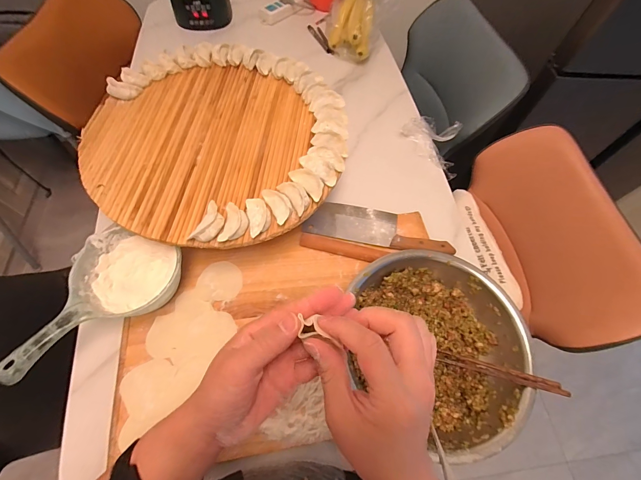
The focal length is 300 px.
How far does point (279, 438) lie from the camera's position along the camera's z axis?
17.89 inches

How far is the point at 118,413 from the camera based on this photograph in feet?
1.507

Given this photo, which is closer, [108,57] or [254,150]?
[254,150]

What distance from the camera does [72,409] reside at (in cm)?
46.9

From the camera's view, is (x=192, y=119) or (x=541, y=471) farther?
(x=541, y=471)

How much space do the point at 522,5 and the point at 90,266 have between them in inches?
47.32

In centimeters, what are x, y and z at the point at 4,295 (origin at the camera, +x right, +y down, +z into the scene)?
(-76.3, 13.4, 73.1)

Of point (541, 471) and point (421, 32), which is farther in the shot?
point (541, 471)

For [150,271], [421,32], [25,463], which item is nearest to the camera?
[150,271]

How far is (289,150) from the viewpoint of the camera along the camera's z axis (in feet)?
1.792

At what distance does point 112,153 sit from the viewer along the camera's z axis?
1.718 ft

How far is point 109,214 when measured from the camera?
474mm

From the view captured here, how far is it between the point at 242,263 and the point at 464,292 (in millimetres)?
408

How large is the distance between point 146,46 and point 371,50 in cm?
65.8

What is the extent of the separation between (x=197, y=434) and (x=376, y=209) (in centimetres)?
52.1

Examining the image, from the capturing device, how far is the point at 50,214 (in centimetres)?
139.2

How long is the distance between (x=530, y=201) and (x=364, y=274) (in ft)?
1.504

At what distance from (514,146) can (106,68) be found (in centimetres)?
109.5

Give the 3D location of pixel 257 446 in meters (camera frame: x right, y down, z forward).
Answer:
(-0.094, 0.309, 0.454)

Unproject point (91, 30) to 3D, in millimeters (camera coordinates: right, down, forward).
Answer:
(-594, -545, 787)

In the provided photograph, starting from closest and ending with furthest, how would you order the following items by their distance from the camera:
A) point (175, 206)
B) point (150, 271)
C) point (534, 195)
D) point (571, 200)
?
point (175, 206) → point (150, 271) → point (571, 200) → point (534, 195)

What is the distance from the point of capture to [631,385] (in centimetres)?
117.6

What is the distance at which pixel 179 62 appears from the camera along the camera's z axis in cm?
61.5
